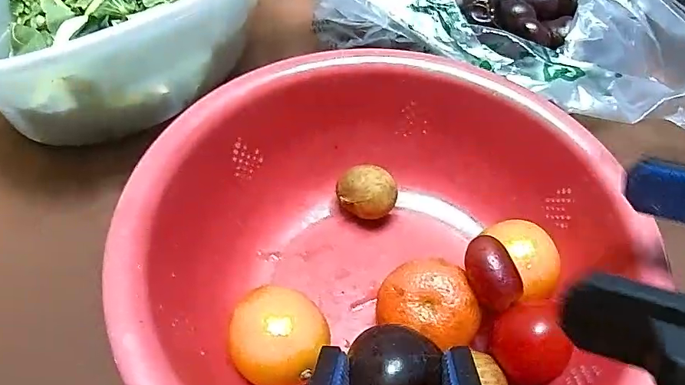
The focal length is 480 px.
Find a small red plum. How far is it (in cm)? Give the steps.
Pixel: (492, 273)
Opposite edges: (474, 238), (509, 308)
Apparent span = √((509 − 474)² + (308 − 238)²) = 78 px
Real span ≈ 2.9 cm
Depth = focal length × real span / apparent span = 480 × 2.9 / 78 = 17.8 cm
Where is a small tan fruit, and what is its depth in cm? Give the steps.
Pixel: (367, 189)
Opposite edges: (336, 185), (397, 202)
Apparent span = √((397 − 336)² + (202 − 185)²) = 63 px
Real span ≈ 2.9 cm
Depth = focal length × real span / apparent span = 480 × 2.9 / 63 = 22.1 cm
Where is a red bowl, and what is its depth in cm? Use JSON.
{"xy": [193, 212], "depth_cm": 17.2}
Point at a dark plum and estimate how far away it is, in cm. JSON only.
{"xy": [393, 373], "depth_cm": 12.7}
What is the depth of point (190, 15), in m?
0.188
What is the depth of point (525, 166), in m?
0.215
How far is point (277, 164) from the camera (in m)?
0.209
